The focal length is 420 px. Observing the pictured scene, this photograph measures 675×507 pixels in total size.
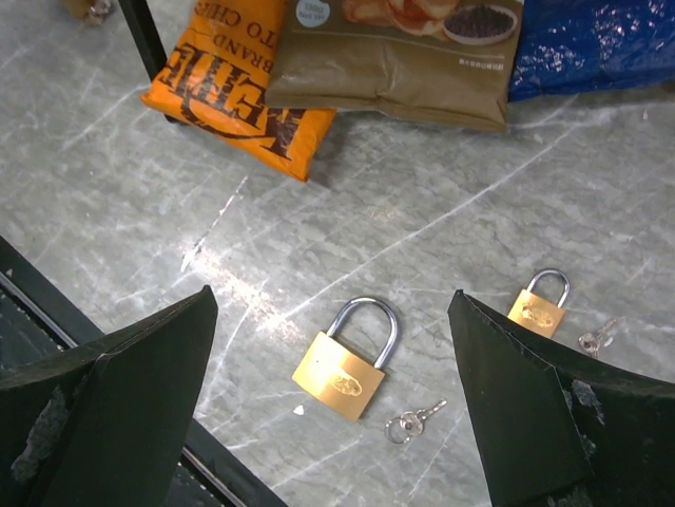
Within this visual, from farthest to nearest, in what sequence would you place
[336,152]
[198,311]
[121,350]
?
[336,152]
[198,311]
[121,350]

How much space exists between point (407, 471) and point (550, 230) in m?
0.234

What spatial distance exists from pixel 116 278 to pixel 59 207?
10.6 centimetres

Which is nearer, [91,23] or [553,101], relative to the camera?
[553,101]

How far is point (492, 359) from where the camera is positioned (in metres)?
0.106

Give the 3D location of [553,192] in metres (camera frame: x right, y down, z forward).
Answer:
(0.174, -0.049, 0.345)

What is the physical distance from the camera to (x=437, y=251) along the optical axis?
35.8cm

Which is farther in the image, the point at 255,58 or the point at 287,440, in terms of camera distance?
the point at 287,440

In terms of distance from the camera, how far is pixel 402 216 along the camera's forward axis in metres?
0.367

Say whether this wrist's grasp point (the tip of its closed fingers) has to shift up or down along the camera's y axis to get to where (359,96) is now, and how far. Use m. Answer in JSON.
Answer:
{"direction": "up", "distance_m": 0.141}

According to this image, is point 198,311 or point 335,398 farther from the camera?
point 335,398

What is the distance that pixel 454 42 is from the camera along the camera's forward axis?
0.314 m

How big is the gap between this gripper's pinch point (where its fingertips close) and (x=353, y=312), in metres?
0.222

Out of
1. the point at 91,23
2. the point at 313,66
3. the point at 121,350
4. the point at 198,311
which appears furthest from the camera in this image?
the point at 91,23

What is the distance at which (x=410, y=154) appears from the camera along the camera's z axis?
370 mm

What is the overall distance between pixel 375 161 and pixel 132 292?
0.271 meters

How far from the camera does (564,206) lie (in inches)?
13.48

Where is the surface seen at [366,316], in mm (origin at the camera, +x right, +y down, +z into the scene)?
(19, 57, 365)

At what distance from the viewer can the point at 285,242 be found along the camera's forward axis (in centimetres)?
38.5

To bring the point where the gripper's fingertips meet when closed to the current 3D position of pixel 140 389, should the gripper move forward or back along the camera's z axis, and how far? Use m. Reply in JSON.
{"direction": "back", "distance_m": 0.053}

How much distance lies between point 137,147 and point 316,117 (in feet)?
0.675

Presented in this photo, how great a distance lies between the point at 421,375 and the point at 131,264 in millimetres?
301

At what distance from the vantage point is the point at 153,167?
0.419m

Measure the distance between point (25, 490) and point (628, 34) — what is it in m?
0.380

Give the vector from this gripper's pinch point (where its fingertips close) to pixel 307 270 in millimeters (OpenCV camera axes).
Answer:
(-29, -1, 229)

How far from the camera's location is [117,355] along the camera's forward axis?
8.8cm

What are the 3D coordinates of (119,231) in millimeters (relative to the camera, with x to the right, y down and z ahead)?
(-230, -20, 419)
